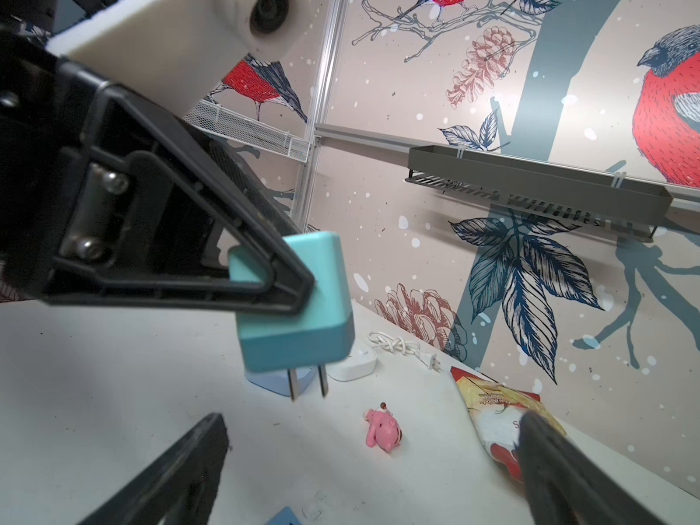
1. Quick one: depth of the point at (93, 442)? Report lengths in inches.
12.8 inches
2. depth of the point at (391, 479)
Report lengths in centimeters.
35.0 centimeters
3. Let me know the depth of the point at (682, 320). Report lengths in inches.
17.7 inches
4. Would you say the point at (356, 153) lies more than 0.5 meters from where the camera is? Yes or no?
Yes
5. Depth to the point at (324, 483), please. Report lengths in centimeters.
33.0 centimeters
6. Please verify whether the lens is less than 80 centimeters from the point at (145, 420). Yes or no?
Yes
